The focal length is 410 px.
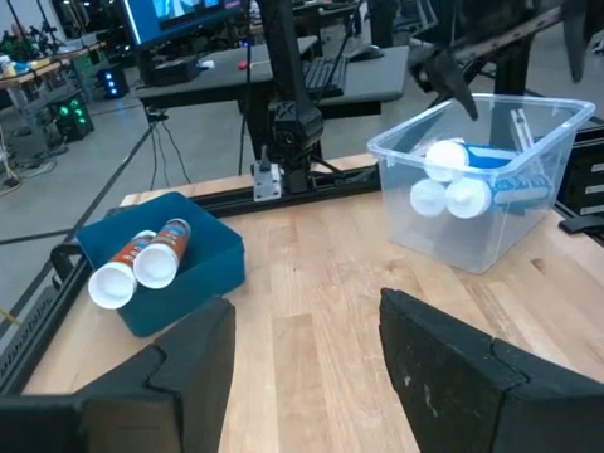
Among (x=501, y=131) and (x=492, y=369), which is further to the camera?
(x=501, y=131)

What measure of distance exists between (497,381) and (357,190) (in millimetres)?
690

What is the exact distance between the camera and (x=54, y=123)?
429.0 centimetres

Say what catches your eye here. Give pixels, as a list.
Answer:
- clear plastic tub (483, 175)

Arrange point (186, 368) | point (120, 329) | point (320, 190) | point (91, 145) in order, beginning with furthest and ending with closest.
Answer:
point (91, 145) → point (320, 190) → point (120, 329) → point (186, 368)

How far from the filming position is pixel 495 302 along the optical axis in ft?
1.573

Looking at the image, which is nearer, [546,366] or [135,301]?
[546,366]

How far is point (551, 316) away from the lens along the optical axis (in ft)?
1.482

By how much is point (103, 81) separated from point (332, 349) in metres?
5.887

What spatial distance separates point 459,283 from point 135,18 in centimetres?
103.6

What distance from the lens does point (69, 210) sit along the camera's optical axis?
9.457 ft

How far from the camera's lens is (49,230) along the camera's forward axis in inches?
103.92

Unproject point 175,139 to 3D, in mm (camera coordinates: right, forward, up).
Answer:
(-1246, 3910, 857)

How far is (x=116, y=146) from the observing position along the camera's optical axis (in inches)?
159.37

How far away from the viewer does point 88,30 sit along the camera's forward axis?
4896mm

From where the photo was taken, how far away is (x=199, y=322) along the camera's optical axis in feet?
0.271

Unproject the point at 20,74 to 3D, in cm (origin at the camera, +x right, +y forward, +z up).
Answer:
(-272.7, 370.5, 147.3)

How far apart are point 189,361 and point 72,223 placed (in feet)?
10.119
